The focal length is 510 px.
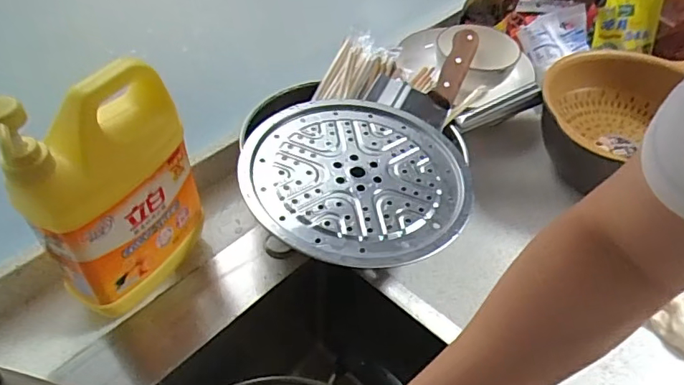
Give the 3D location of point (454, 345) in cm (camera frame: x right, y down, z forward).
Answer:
(8.0, 10.9, 36.3)

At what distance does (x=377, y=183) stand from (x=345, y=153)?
5.5 centimetres

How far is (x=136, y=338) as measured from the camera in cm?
51.1

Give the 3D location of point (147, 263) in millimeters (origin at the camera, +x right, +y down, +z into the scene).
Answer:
(-186, 68, 486)

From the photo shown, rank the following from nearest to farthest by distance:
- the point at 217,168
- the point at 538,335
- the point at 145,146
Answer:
the point at 538,335
the point at 145,146
the point at 217,168

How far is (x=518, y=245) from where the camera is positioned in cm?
59.6

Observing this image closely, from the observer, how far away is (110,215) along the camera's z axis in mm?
421

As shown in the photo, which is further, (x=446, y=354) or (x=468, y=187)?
(x=468, y=187)

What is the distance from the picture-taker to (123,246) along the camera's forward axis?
44.6cm

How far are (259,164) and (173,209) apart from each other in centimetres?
10.2

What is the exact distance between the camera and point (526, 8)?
887 millimetres

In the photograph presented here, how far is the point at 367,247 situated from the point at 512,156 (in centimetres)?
32.2

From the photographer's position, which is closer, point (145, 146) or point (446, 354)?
point (446, 354)

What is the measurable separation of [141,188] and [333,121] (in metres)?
0.245

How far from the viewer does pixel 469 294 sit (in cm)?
54.7

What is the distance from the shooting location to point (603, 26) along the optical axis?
0.798 meters

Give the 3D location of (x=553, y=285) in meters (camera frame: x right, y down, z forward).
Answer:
(0.139, 0.061, 0.336)

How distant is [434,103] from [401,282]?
0.769ft

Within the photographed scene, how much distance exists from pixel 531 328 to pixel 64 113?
36.4cm

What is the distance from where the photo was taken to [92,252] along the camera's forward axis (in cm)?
42.0

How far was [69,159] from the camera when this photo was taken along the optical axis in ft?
1.256

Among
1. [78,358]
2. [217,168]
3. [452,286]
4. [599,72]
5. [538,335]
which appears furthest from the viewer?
[599,72]

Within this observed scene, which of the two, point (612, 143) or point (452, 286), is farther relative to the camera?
point (612, 143)
